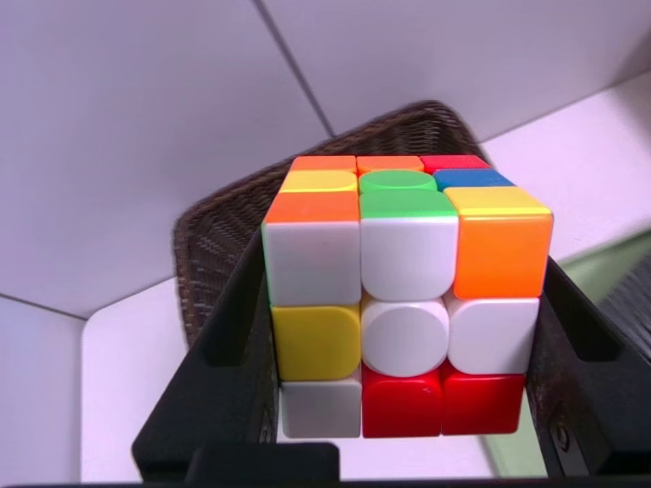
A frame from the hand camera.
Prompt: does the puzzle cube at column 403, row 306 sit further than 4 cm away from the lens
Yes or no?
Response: yes

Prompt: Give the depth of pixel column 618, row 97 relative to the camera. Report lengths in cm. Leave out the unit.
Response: 45.1

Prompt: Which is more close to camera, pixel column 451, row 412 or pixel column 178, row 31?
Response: pixel column 451, row 412

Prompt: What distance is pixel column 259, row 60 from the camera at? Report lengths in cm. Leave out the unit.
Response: 34.0

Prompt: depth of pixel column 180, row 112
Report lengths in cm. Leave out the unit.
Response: 36.5

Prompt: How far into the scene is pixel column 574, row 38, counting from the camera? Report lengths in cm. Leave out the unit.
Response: 38.6

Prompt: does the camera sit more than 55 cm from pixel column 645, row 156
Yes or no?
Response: no

